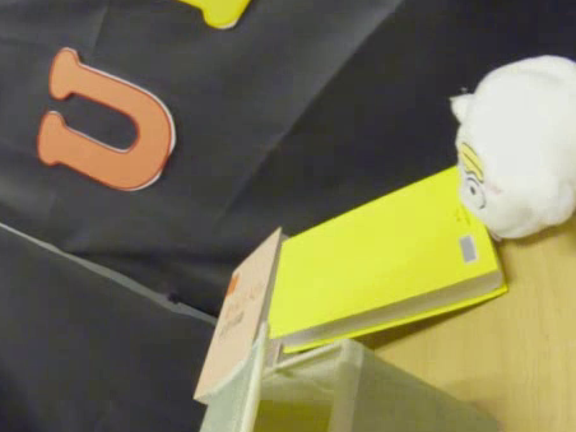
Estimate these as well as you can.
Determine the additional camera distance of pixel (361,106) over the yellow book near (384,264). Use cm. No need to be exact. Tell me briefly.
Roughly 16 centimeters.
How far does pixel (88,201) lie from the point of view of this shot, in cm? No need to be exact. Tell me briefly.
Estimated at 84 centimeters.
Taking depth into account, what's the distance between pixel (436,89) and the yellow book near (384,264), in cm? No need to be exact. Tell me briefly.
Close to 31 centimeters.
Depth of pixel (315,222) from the viewer, in cm? No need to be exact. Tell me briefly.
Around 75 centimeters.
